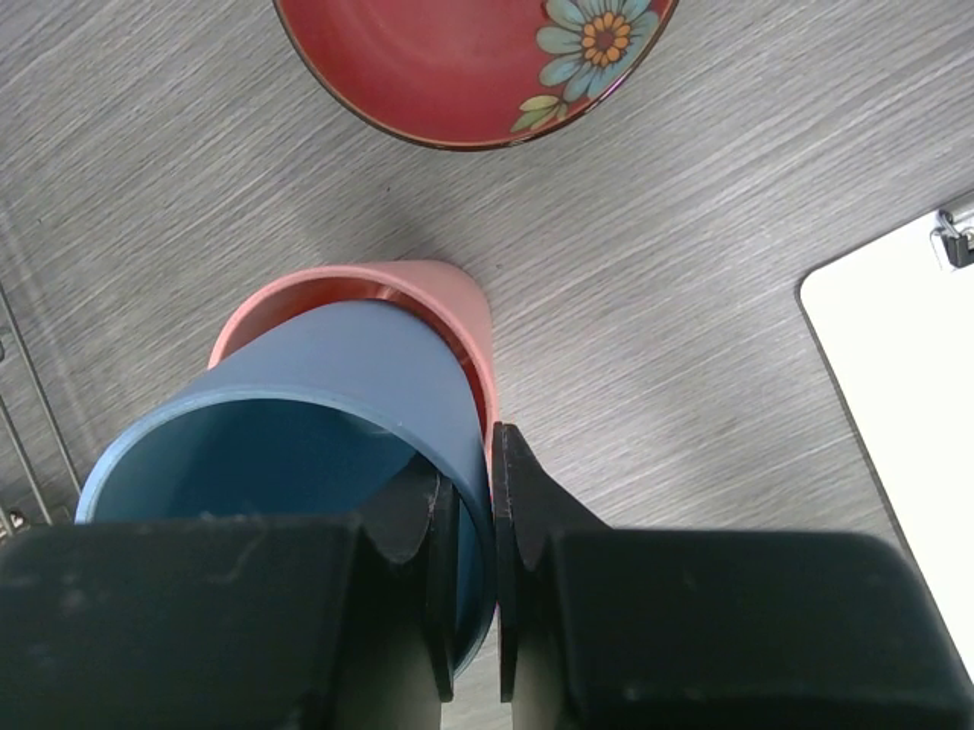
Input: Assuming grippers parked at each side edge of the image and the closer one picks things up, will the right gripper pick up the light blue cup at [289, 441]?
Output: No.
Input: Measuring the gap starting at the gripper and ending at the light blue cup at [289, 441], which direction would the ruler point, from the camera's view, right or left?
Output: Left.
